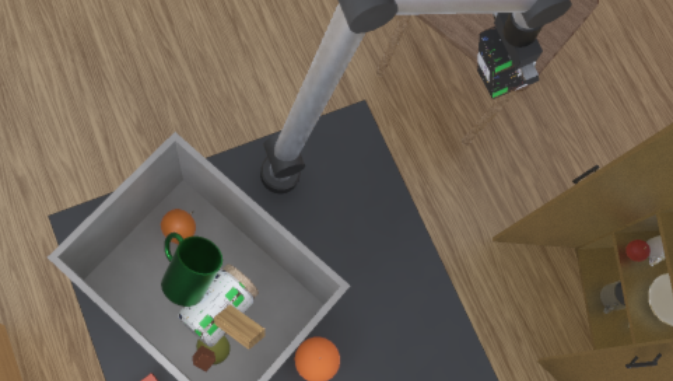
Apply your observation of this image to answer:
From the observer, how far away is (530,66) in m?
1.180

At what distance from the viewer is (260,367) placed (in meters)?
1.314

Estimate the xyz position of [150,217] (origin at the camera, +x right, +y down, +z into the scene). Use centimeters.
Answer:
(-37.0, 5.4, 136.7)

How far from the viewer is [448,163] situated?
243.0cm

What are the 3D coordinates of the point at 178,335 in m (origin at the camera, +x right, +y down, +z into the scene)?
(-0.302, 0.276, 1.308)

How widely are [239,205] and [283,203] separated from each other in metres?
0.204

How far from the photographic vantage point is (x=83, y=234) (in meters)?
1.135

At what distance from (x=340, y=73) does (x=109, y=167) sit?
146.6 centimetres

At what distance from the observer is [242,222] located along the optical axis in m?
1.312

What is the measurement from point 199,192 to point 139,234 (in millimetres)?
145

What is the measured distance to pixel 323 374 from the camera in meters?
1.264

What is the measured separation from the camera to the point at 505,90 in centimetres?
131.5

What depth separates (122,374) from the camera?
4.180 feet

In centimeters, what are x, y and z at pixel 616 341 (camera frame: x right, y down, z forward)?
(89.1, 48.4, 231.5)

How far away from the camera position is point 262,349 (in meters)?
1.324
